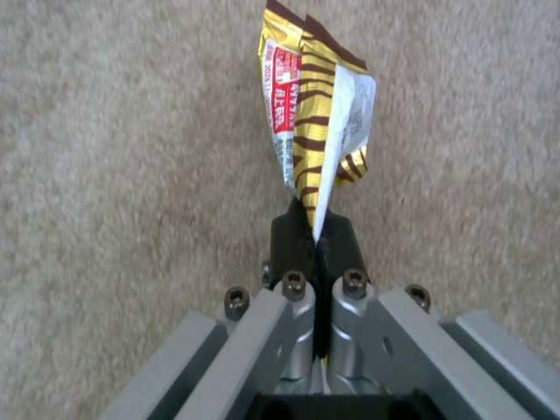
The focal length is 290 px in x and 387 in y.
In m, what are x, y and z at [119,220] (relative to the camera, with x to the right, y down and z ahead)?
(-0.077, 0.003, 0.136)

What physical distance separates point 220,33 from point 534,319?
19.7 cm

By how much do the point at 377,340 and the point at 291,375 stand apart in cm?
3.1

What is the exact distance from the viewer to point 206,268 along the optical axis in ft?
0.442

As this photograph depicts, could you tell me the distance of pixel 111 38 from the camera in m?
0.150

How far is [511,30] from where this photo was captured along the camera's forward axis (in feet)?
0.555

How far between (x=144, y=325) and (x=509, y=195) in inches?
7.56

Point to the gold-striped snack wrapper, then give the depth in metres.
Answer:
(315,111), 0.113 metres

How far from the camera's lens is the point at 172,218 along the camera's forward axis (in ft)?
0.450

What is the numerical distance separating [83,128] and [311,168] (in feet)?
0.382

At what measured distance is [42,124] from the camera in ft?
0.461

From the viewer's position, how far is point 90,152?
140mm

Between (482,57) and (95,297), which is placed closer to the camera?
(95,297)

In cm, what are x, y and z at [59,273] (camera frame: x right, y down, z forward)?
(-10.2, 2.2, 13.0)

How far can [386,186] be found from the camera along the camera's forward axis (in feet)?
0.485

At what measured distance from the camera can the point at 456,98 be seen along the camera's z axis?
0.159 meters

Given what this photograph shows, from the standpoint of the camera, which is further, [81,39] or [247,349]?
[81,39]

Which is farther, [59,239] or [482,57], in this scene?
[482,57]
